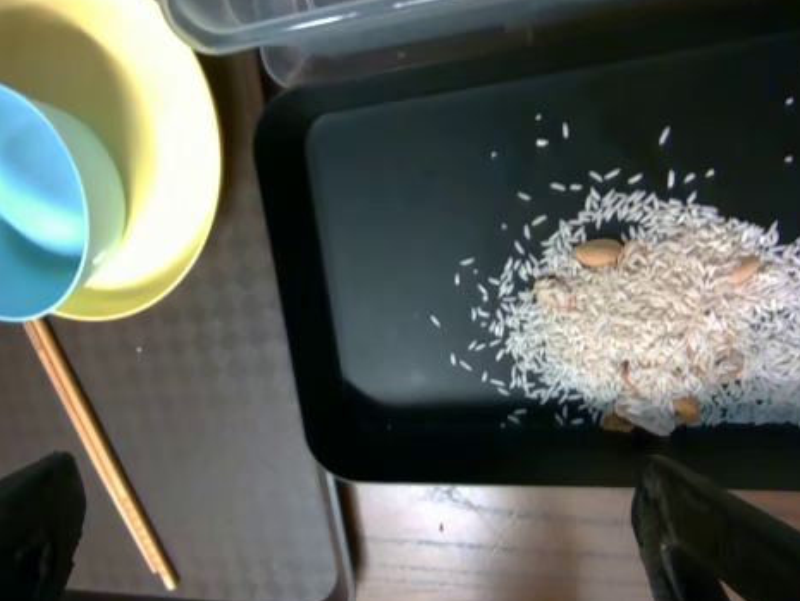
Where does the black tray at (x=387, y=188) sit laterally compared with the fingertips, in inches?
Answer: Something like 0.7 inches to the right.
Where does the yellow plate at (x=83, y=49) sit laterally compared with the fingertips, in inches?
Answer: Something like 5.6 inches to the left.
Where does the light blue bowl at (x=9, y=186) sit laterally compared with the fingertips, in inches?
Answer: Something like 8.0 inches to the left.
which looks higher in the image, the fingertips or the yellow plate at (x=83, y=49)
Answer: The yellow plate at (x=83, y=49) is higher in the image.
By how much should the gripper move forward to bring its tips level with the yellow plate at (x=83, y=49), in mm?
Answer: About 247 millimeters.
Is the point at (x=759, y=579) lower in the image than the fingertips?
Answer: Yes.
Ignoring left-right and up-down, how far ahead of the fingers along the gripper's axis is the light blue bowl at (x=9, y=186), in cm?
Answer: The light blue bowl at (x=9, y=186) is 25.0 centimeters ahead.
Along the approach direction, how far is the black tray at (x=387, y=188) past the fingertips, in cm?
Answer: It's 19.8 centimeters.
